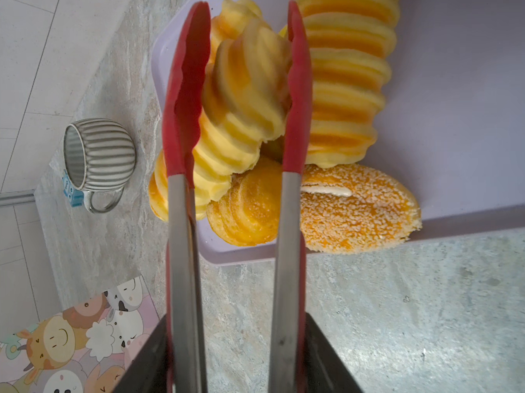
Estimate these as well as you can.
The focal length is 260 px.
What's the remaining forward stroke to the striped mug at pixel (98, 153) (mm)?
263 mm in the pointing direction.

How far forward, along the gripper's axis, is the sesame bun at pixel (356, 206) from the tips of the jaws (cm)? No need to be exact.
Approx. 7 cm.

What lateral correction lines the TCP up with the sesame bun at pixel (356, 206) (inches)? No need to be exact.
Looks like 3 in to the right.

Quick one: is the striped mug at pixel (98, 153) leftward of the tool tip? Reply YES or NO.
YES.

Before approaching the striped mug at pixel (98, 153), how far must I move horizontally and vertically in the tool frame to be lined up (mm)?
You'd move 177 mm to the left and 39 mm down.

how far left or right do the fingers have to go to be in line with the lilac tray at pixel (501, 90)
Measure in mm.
My estimate is 154 mm to the right.

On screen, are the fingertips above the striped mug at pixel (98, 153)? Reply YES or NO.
NO.

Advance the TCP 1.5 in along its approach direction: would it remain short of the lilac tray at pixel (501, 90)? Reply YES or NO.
YES.

